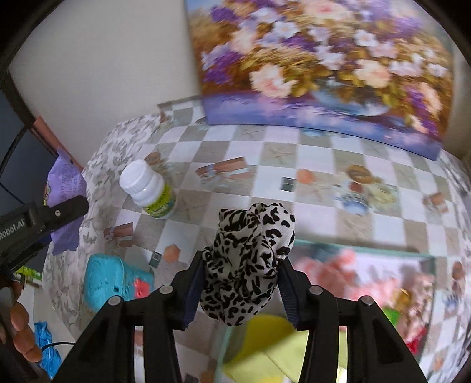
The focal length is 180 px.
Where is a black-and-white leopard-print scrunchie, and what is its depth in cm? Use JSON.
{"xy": [254, 238], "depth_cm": 9.7}
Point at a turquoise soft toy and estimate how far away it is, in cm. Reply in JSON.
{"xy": [108, 277], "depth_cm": 16.5}
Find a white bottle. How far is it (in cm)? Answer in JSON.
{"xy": [146, 186], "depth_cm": 22.1}
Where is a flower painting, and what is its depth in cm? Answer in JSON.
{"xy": [293, 59], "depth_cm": 22.9}
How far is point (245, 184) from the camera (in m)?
0.289
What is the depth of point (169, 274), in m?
0.243
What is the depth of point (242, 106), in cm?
33.1
